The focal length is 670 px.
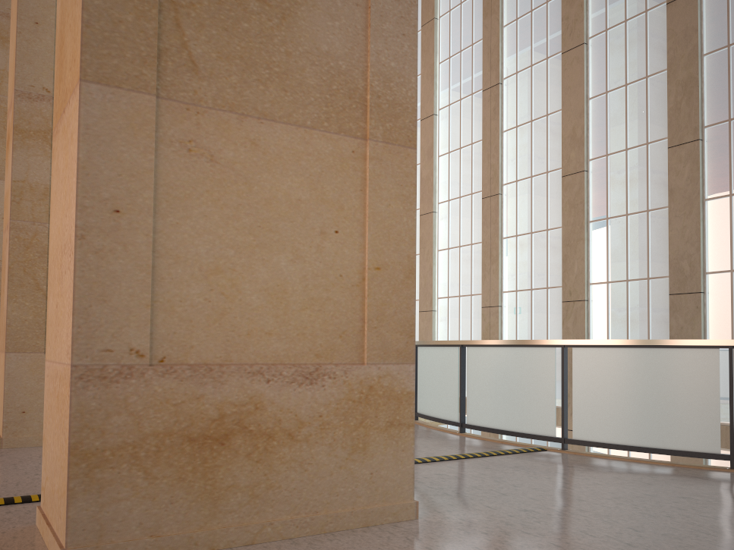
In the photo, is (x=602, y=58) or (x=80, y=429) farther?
(x=602, y=58)

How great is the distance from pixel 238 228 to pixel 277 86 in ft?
4.26

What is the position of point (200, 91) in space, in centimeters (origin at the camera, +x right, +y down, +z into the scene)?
(-134, -147, 549)

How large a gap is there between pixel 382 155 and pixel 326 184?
0.67 m

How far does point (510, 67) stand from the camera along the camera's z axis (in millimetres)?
21301

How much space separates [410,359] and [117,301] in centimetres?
269

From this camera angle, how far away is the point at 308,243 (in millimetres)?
5886

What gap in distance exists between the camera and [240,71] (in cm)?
570

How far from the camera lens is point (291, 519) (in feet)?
18.0

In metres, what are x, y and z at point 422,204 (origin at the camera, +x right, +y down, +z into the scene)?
(2.00, -2.54, 24.49)

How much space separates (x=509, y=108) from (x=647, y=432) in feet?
45.1

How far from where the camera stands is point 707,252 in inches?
600

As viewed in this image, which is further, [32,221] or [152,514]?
[32,221]

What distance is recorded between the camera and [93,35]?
5.07 metres

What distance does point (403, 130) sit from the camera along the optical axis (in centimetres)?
650

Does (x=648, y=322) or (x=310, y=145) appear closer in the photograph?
(x=310, y=145)

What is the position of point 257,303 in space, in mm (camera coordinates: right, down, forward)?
(-909, 235, 5586)

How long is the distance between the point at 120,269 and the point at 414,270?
2694 mm

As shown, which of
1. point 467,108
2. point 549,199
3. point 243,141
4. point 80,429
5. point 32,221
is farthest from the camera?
point 467,108

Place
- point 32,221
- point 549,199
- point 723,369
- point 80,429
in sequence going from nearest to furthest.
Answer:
point 80,429 → point 32,221 → point 723,369 → point 549,199

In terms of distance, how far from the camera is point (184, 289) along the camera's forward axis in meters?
5.27

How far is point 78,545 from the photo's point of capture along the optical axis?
4.66 metres

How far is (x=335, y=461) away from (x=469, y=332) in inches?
653
